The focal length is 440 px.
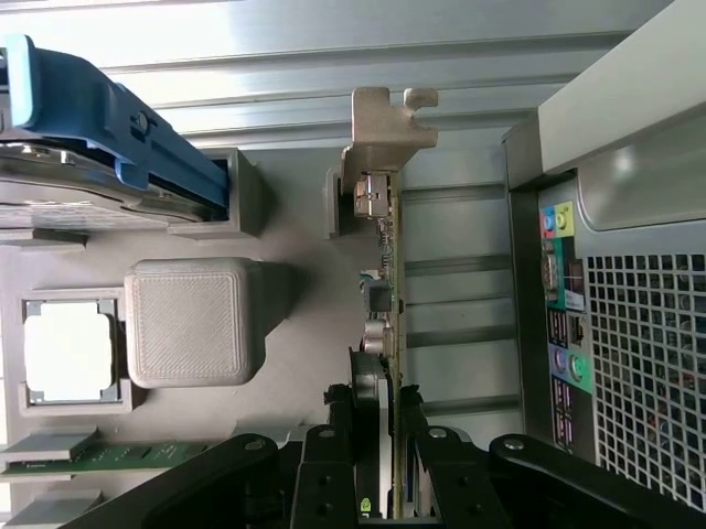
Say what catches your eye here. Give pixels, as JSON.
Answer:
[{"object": "gpu", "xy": [389, 282]}]

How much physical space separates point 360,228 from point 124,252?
0.422 ft

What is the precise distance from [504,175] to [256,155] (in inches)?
5.25

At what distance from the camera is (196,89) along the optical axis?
9.46 inches

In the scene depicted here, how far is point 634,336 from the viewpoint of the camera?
0.159 meters

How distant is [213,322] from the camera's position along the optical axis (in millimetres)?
95

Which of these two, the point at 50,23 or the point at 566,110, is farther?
the point at 50,23

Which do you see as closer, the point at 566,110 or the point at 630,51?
the point at 630,51

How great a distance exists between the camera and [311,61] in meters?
0.240

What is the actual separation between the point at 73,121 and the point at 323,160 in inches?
6.36

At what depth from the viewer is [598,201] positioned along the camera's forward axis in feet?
0.585

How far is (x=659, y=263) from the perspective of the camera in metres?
0.143

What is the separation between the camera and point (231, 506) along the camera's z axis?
0.089 meters

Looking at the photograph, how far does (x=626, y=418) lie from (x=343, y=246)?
0.149m

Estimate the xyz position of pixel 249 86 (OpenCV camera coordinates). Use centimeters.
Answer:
(-5.7, -10.2, 24.0)

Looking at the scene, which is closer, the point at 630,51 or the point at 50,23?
the point at 630,51

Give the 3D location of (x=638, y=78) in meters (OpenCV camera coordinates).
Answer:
(0.083, -0.056, 0.125)

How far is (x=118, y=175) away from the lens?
0.105m
